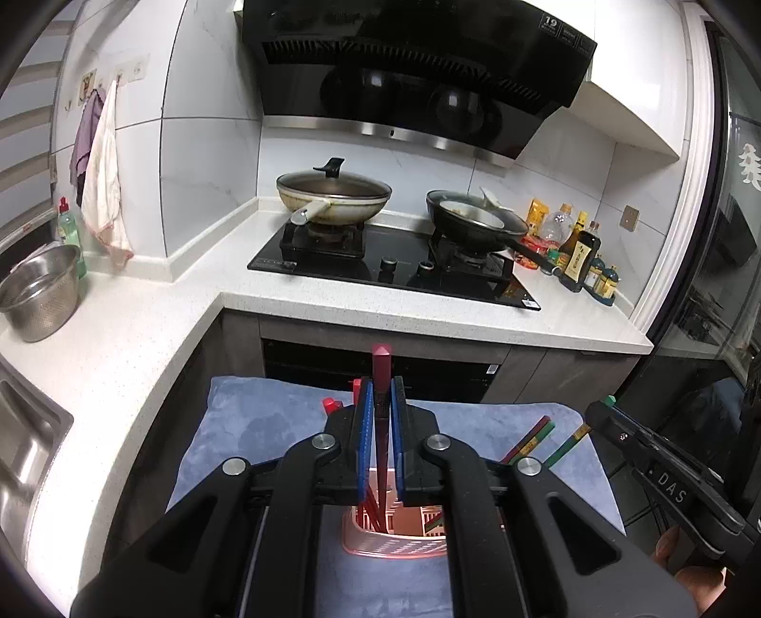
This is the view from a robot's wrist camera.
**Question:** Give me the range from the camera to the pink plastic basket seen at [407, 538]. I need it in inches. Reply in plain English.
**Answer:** In this image, the depth of the pink plastic basket seen at [407, 538] is roughly 7.0 inches.

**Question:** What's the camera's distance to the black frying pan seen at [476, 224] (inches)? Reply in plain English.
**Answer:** Seen from the camera, the black frying pan seen at [476, 224] lies at a depth of 27.8 inches.

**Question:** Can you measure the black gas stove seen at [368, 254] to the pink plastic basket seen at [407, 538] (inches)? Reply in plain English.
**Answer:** The segment joining the black gas stove seen at [368, 254] and the pink plastic basket seen at [407, 538] has a length of 27.8 inches.

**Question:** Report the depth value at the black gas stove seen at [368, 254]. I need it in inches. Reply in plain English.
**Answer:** The black gas stove seen at [368, 254] has a depth from the camera of 31.5 inches.

